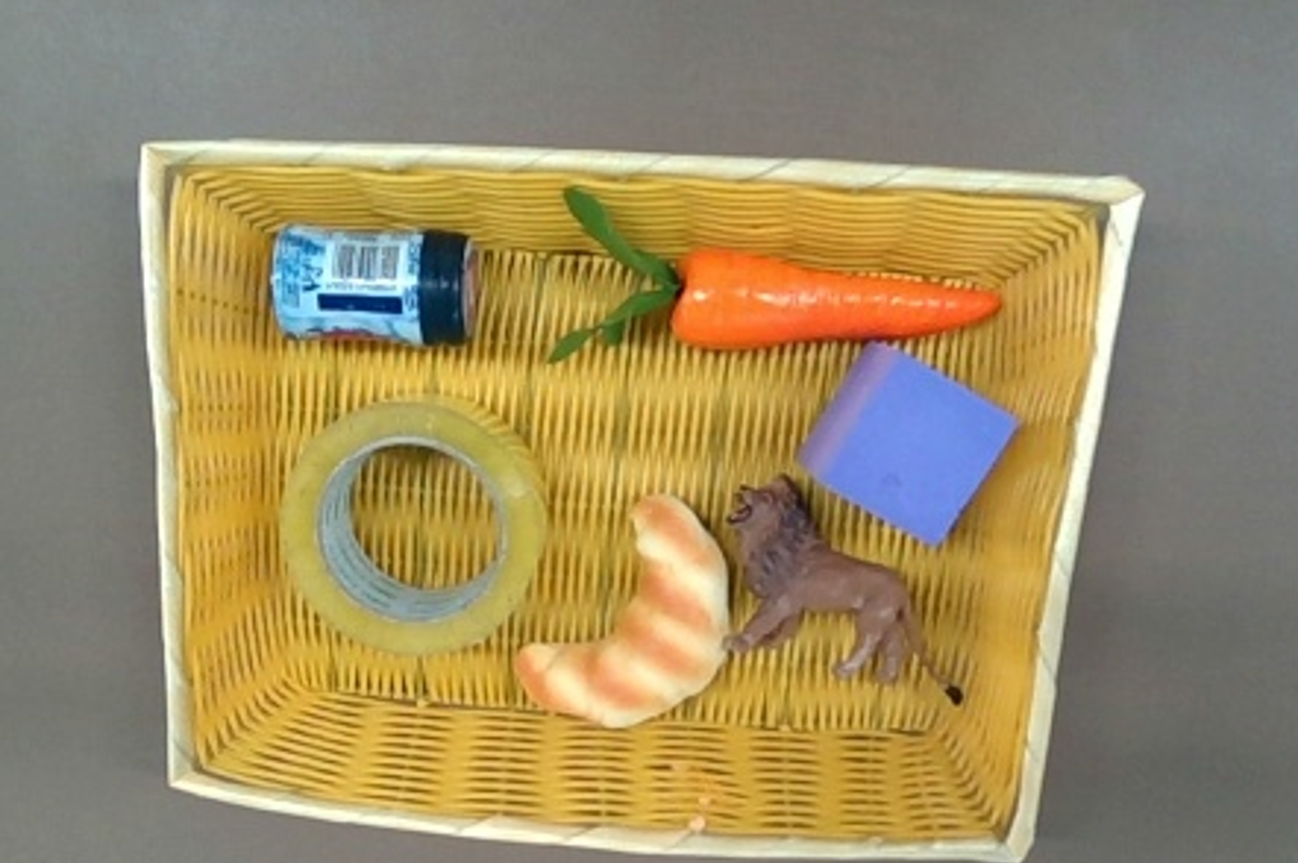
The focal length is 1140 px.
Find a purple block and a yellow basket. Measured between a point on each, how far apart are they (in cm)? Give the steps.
Purple block: pixel (905, 441), depth: about 45.6 cm
Yellow basket: pixel (298, 720), depth: about 53.8 cm
Offset in the image plane: about 29.5 cm
Depth offset = 53.8 - 45.6 = 8.2 cm
Straight-line distance = sqrt(offset in the image plane^2 + depth offset^2) = sqrt(29.5^2 + 8.2^2) = 30.6 cm
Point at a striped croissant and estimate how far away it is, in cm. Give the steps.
Pixel: (665, 650)
Opposite edges: (576, 715), (715, 541)
Size in pixels = sqrt((715 - 576)^2 + (715 - 541)^2) = 223 px
Actual size: about 10.3 cm
Distance from the camera = focal length * actual size / size in pixels = 1140 * 10.3 / 223 = 52.7 cm
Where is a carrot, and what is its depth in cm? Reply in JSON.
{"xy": [735, 297], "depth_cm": 46.9}
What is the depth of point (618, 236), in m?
0.466
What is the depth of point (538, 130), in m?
0.489
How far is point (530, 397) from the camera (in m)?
0.518
